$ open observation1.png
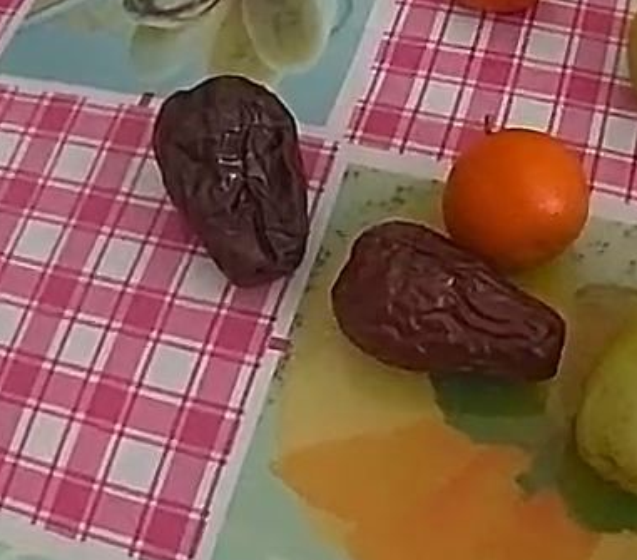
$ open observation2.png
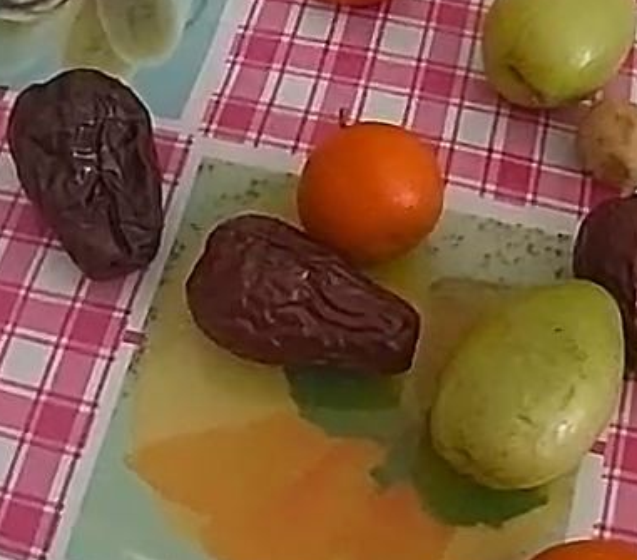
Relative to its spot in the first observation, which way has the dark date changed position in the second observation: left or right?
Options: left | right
left
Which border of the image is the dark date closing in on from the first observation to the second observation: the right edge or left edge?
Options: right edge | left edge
left edge
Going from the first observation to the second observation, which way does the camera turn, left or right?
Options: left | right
right
